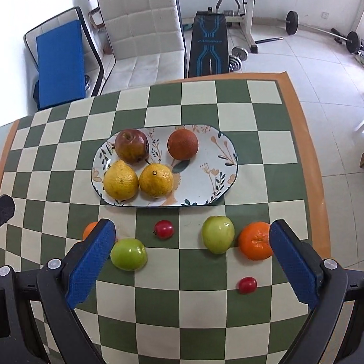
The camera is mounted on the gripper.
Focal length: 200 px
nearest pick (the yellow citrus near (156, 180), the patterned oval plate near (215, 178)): The yellow citrus
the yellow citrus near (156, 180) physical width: 0.057 meters
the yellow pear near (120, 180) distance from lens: 0.312 meters
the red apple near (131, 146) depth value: 0.340 meters
